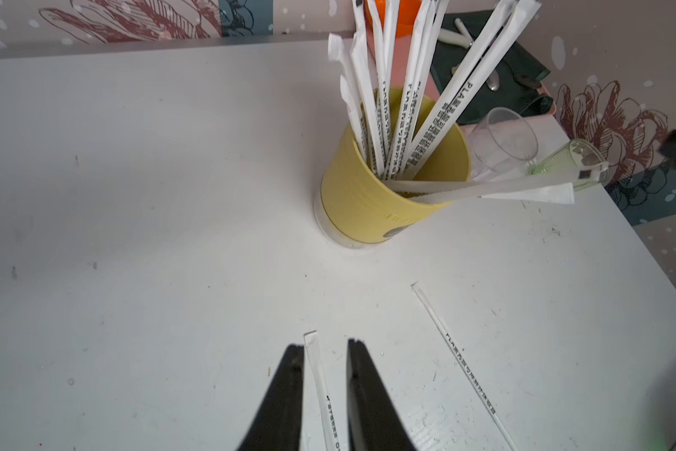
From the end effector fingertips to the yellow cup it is 17.3 cm.
